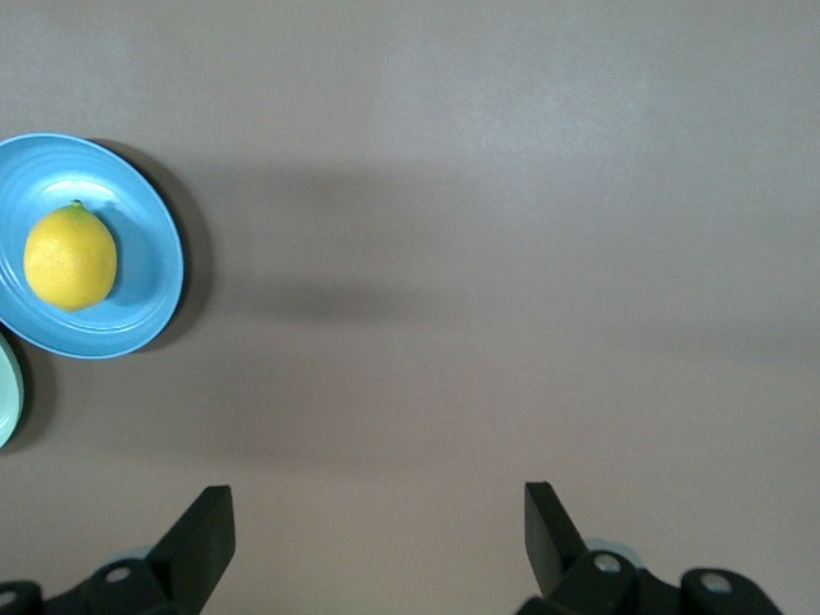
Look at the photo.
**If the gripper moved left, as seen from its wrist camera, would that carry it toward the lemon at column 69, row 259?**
yes

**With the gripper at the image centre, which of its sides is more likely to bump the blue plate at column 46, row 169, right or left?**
left

